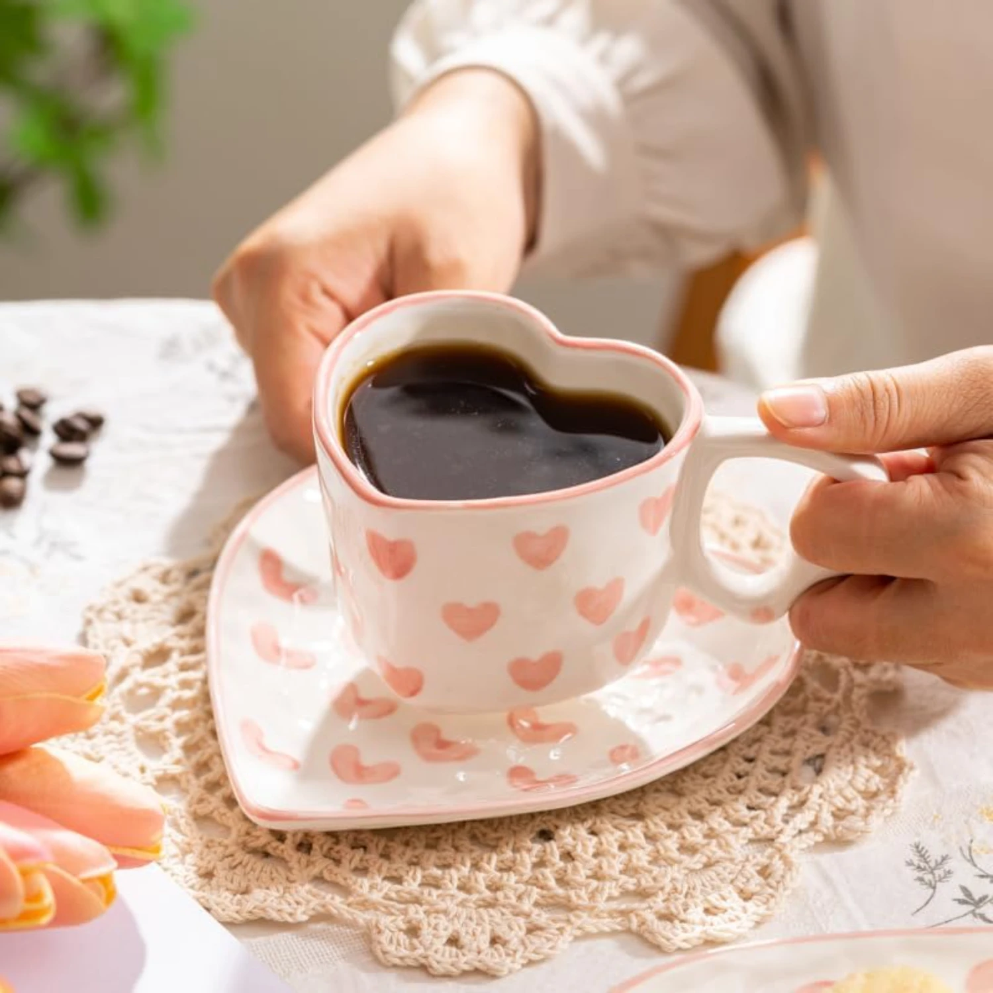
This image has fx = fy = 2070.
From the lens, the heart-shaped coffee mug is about 19 in away.
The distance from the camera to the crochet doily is 20 in.
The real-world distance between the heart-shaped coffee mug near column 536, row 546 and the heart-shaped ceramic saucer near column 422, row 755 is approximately 3 in.
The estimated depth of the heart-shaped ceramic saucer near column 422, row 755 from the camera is 21 in.
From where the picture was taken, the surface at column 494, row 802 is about 20 in away.
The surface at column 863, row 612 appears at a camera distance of 20 in.
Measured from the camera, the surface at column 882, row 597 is 21 in away.
